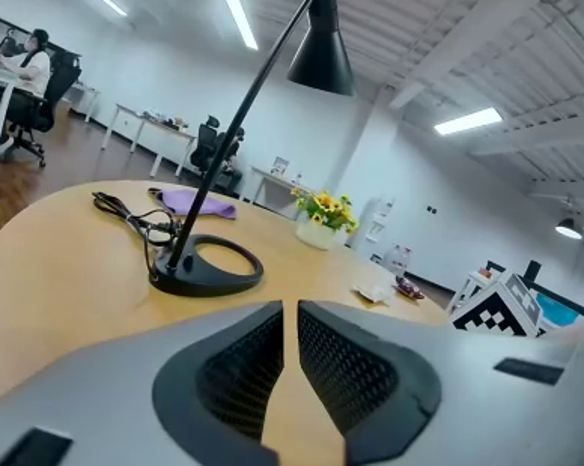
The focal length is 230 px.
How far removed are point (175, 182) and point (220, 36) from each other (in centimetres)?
290.6

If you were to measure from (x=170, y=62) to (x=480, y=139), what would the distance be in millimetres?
6071

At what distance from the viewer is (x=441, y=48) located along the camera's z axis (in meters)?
1.580

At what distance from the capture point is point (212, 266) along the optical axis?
339 millimetres

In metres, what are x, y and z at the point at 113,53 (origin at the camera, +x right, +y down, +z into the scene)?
(-4.050, -3.761, 3.256)

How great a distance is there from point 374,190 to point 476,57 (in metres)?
2.509

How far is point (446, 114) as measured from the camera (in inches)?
123.07

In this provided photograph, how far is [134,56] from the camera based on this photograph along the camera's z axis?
3290mm

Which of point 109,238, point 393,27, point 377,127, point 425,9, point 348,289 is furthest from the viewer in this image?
point 377,127

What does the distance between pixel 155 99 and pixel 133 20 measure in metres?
2.215

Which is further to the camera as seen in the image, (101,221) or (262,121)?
(262,121)

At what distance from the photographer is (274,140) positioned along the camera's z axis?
3.682 meters

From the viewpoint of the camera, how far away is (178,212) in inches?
18.23

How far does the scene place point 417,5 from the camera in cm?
130.1

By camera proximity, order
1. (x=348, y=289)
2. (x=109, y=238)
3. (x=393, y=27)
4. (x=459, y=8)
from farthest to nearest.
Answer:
(x=393, y=27) → (x=459, y=8) → (x=348, y=289) → (x=109, y=238)

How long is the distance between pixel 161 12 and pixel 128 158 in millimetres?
3094

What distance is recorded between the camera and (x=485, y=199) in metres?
3.676

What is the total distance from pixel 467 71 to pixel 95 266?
11.082ft

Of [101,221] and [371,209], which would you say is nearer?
[101,221]

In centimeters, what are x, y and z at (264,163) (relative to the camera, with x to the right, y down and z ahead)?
(-48.9, -120.4, 379.9)

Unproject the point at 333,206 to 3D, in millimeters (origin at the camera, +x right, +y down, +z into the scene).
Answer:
(122, -76, 663)

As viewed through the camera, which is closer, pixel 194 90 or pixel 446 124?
pixel 446 124

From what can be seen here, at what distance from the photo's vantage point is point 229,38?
3106 millimetres
